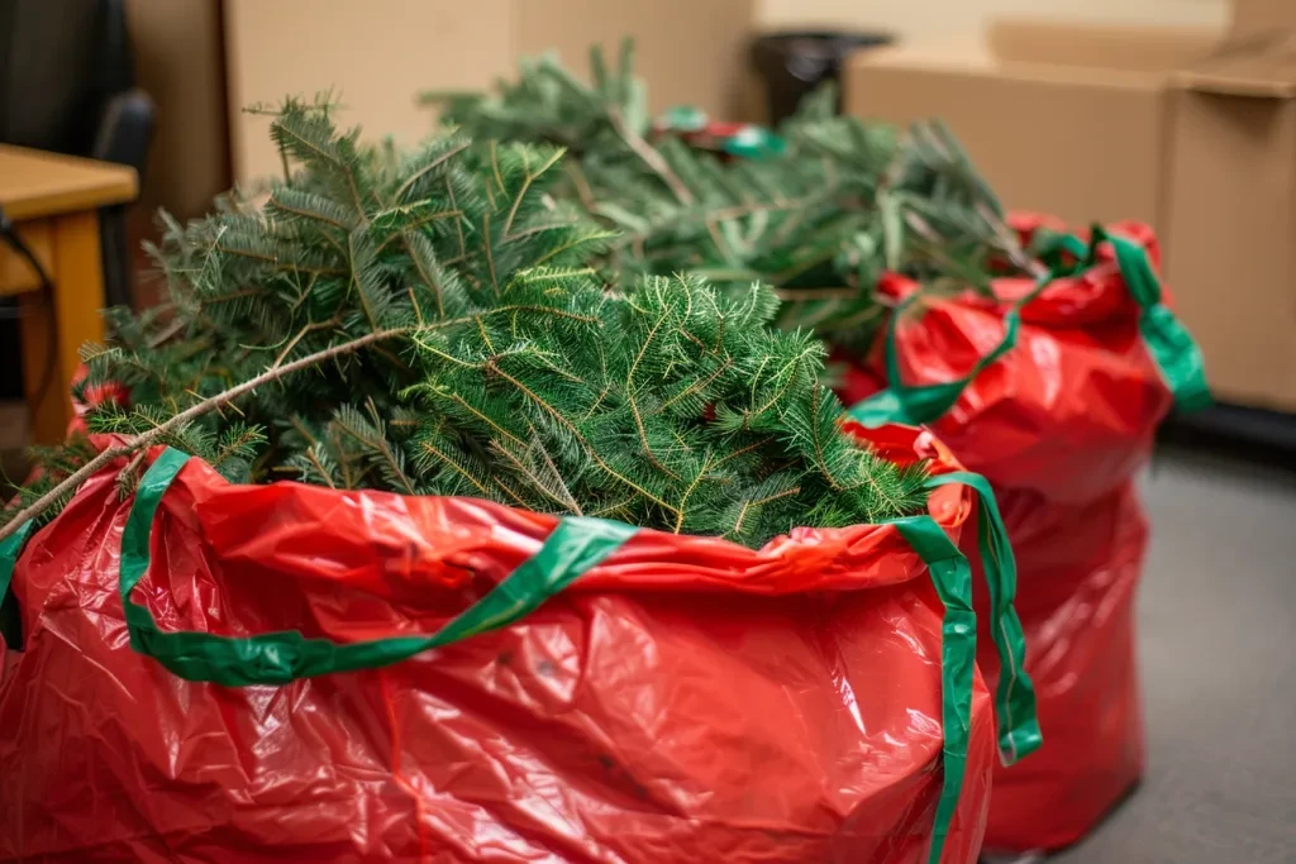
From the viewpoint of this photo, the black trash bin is 340 cm away.
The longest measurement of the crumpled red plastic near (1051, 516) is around 56 cm.
